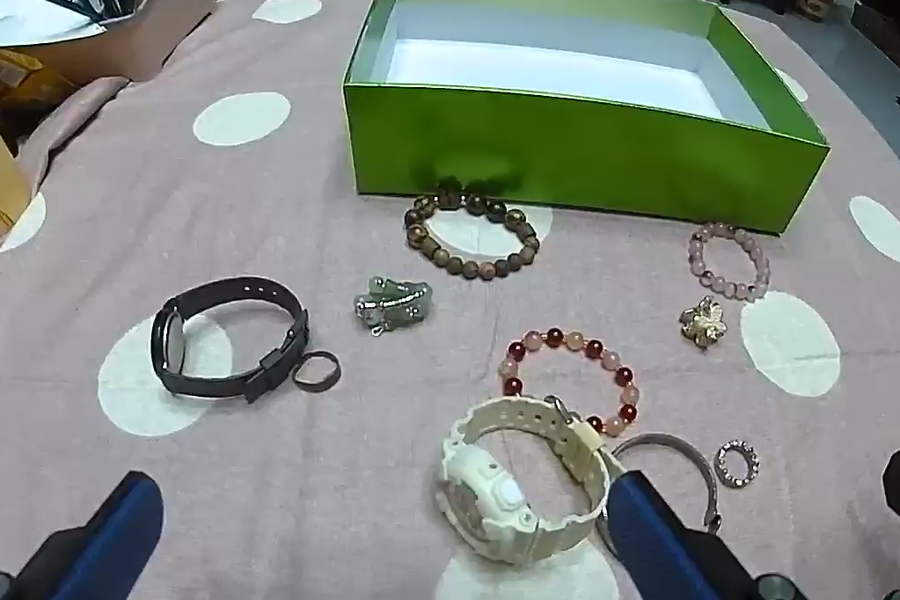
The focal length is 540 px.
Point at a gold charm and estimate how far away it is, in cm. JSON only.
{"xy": [701, 324], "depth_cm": 22.9}
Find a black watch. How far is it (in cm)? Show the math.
Pixel: (281, 363)
Opposite edges: (151, 354), (308, 330)
Span in pixels = √((308 - 151)² + (354 - 330)²) = 159 px
Real span ≈ 7.0 cm
Distance = focal length × real span / span in pixels = 540 × 7.0 / 159 = 23.8 cm
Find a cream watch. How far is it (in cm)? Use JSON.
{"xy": [481, 499], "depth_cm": 16.6}
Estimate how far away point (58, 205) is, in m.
0.322
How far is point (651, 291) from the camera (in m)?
0.257
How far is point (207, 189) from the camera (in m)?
0.318
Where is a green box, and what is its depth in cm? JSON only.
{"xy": [657, 126], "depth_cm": 23.4}
